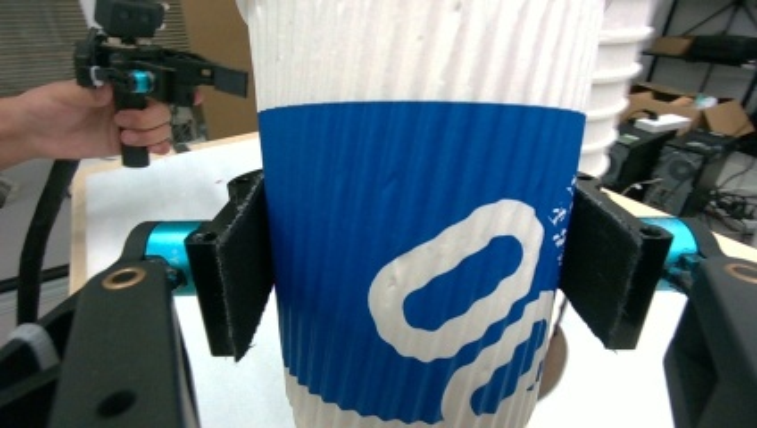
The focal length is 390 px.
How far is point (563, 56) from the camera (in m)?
0.064
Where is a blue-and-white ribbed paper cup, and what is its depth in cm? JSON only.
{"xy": [424, 93], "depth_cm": 5.9}
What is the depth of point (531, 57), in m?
0.061
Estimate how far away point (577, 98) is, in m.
0.071
